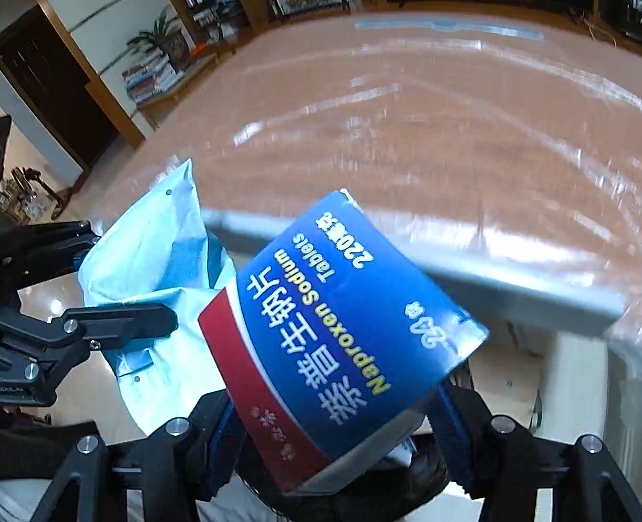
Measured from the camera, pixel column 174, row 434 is 3 in away.
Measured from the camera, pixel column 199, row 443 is 3 in away.
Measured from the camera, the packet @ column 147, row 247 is 5 in away.
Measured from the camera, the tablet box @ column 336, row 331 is 3 in away.
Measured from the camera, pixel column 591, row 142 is 7 in away.
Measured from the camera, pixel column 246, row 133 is 12 in away.
